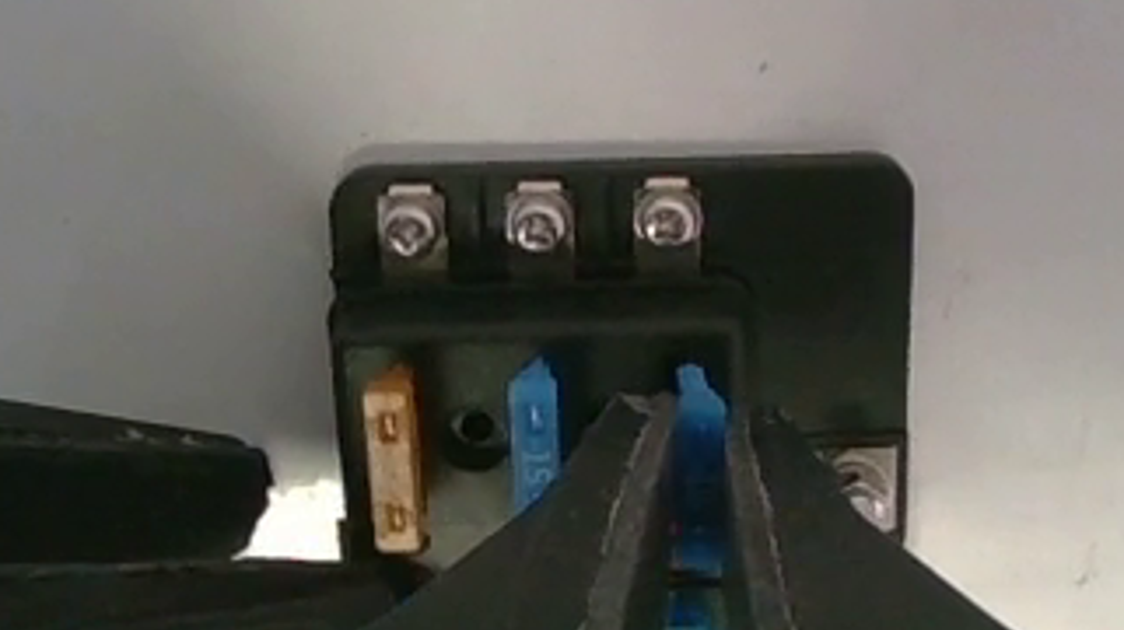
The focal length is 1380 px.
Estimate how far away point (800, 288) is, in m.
0.170
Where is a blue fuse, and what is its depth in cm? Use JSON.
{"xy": [698, 446], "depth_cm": 14.3}
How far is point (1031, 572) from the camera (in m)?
0.188
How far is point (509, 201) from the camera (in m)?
0.162
